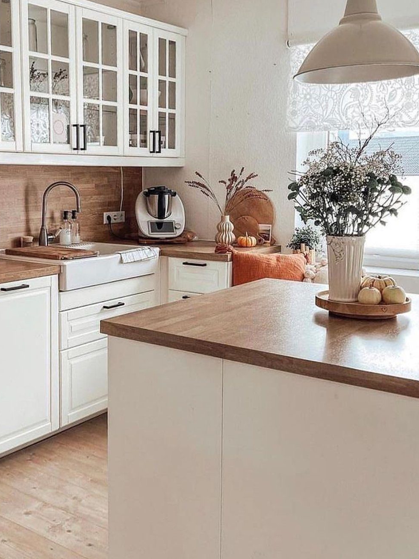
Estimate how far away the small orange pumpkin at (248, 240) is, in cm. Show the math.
Endpoints: (236, 241), (257, 241)
Real size ~ 12.5 cm
Size in pixels = 257 - 236 = 21 px
Focal length ~ 660 px
Depth = focal length * real size / size in pixels = 660 * 12.5 / 21 = 392.9 cm
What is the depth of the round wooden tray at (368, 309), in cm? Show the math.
Endpoints: (314, 301), (410, 310)
Real size ~ 28.6 cm
Size in pixels = sqrt((410 - 314)**2 + (310 - 301)**2) = 96 px
Depth = focal length * real size / size in pixels = 660 * 28.6 / 96 = 196.6 cm
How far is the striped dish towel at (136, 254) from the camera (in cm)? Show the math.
Endpoints: (120, 257), (159, 251)
Real size ~ 22.3 cm
Size in pixels = sqrt((159 - 120)**2 + (257 - 251)**2) = 39 px
Depth = focal length * real size / size in pixels = 660 * 22.3 / 39 = 377.4 cm
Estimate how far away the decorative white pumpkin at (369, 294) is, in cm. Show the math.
Endpoints: (357, 296), (381, 296)
Real size ~ 7.2 cm
Size in pixels = 381 - 357 = 24 px
Depth = focal length * real size / size in pixels = 660 * 7.2 / 24 = 198.0 cm
